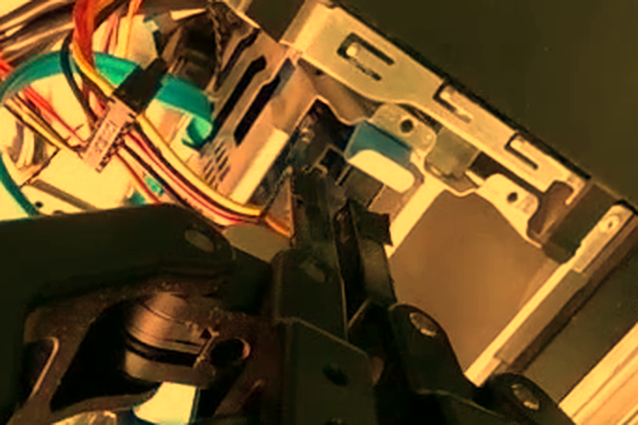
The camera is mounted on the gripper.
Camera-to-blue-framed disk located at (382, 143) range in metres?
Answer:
0.175
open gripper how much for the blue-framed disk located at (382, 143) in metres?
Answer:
0.011
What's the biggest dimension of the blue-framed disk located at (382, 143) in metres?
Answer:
0.019
